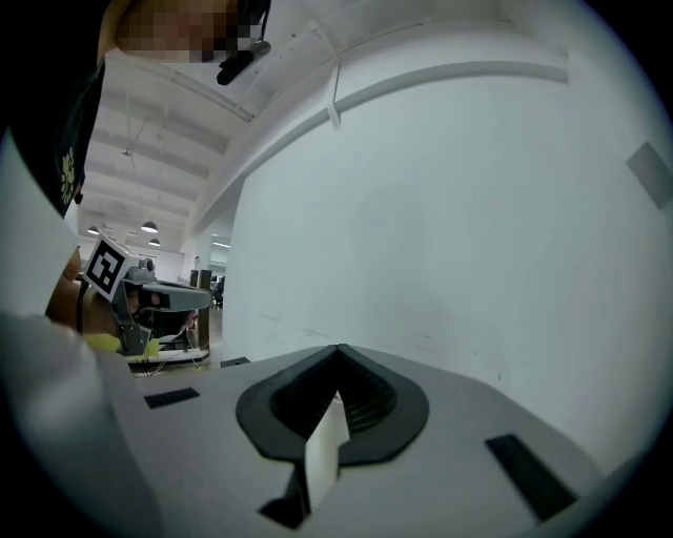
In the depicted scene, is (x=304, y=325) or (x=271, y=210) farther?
(x=271, y=210)

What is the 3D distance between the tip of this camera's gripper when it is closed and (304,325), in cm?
51.4

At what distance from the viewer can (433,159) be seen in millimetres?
391

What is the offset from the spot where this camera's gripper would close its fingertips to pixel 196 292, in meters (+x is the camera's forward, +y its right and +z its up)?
(0.085, -0.210, 0.015)

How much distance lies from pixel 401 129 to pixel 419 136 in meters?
0.085

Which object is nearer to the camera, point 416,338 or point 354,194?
point 416,338

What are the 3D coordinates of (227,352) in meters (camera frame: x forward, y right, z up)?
(0.974, -0.842, -0.648)

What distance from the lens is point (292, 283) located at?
0.644 meters

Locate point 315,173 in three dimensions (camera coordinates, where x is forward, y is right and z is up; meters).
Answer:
(0.670, -0.104, 0.438)

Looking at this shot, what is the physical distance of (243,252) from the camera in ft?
3.169

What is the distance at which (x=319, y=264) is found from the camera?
1.897ft

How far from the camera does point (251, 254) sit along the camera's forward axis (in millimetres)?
888

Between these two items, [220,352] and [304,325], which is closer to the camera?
[304,325]

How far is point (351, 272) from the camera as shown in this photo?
0.499 metres

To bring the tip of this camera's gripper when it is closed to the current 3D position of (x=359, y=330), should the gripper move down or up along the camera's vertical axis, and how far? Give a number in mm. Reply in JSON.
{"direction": "down", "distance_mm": 137}

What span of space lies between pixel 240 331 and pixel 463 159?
134.2 cm

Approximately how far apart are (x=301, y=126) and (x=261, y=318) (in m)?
1.138

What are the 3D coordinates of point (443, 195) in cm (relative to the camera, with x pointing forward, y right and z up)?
(37.1, 29.3, 20.0)

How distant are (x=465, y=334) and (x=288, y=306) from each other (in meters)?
0.615

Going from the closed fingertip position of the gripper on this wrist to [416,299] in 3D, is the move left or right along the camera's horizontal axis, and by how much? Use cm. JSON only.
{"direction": "right", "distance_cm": 21.2}

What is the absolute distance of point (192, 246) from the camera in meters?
3.397

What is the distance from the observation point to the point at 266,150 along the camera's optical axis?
37.17 inches

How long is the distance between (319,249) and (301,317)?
0.274 meters

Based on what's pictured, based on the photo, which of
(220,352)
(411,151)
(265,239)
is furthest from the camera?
(220,352)

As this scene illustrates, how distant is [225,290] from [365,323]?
1.157m

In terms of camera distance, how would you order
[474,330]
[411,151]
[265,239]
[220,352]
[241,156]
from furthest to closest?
1. [220,352]
2. [241,156]
3. [265,239]
4. [411,151]
5. [474,330]

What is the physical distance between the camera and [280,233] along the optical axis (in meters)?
0.747
